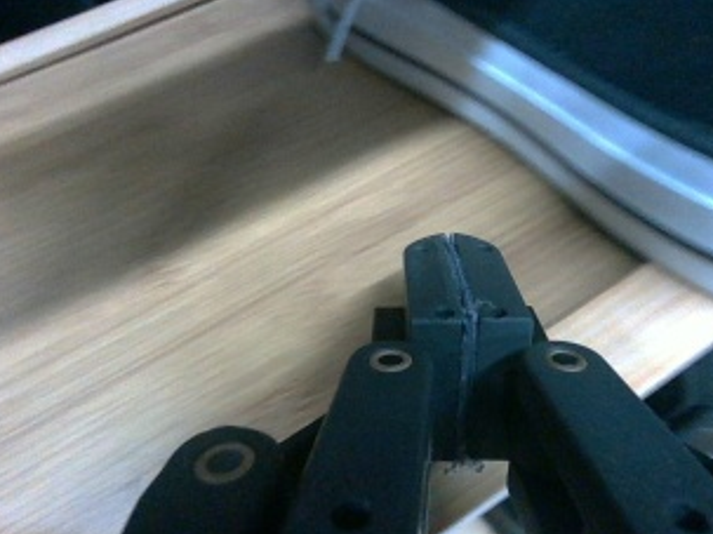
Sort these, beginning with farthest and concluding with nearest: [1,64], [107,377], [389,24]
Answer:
1. [1,64]
2. [389,24]
3. [107,377]

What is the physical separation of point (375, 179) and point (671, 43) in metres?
0.073

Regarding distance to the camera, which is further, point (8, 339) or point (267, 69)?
point (267, 69)

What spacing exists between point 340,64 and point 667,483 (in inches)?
5.97

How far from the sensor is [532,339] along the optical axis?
0.077 metres

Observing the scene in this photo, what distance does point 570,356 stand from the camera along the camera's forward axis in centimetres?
7.0

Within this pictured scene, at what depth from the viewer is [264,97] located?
0.163 metres

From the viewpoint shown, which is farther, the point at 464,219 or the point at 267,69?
the point at 267,69

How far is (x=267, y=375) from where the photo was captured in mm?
111

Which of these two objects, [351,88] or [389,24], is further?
[351,88]

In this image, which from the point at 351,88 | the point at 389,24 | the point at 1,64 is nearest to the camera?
the point at 389,24

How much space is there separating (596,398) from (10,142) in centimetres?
18.8

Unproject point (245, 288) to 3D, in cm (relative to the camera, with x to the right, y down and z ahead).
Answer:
(-2.6, 0.5, 12.5)

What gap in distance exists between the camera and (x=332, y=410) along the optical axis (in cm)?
6.2

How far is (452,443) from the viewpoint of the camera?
0.259ft

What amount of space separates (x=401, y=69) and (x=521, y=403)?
0.110 meters

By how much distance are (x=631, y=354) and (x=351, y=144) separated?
0.296ft

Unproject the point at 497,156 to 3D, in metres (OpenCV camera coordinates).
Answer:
(0.038, -0.030, 0.133)

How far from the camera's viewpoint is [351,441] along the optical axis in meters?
0.057

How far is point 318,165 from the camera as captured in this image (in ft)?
0.468

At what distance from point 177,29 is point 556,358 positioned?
0.185m

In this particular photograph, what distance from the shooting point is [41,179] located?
16.0 cm

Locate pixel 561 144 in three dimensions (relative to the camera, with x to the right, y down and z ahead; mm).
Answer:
(45, -27, 109)
